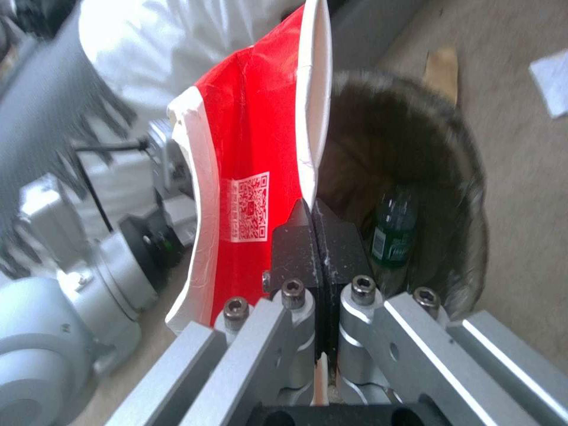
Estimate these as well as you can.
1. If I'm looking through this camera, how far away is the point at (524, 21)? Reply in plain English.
Roughly 29.4 inches.
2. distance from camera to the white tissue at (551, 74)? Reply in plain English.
It's roughly 26.1 inches from the lens.
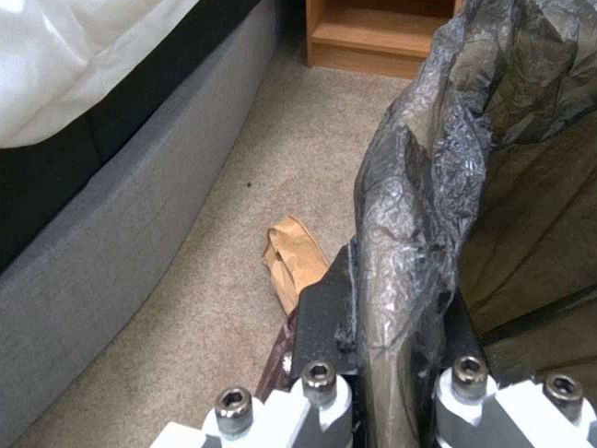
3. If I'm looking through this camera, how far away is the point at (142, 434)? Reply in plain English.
Roughly 25.0 inches.
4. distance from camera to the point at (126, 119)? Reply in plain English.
It's roughly 28.1 inches from the lens.
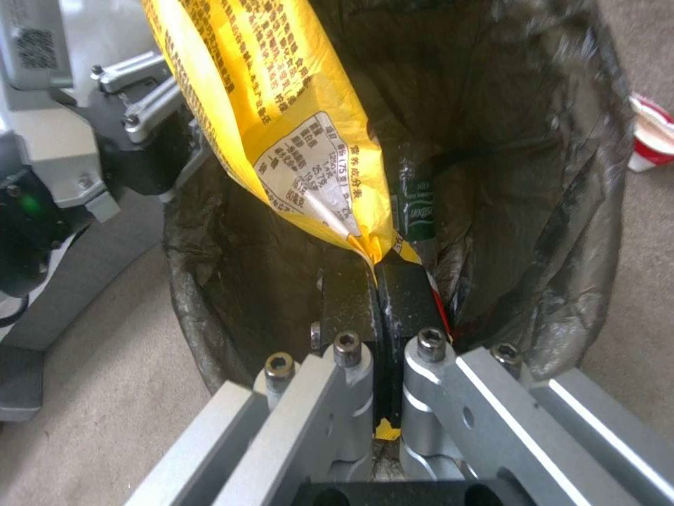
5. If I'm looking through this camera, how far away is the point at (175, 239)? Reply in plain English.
Roughly 9.4 inches.
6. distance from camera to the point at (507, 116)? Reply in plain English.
It's roughly 10.4 inches from the lens.
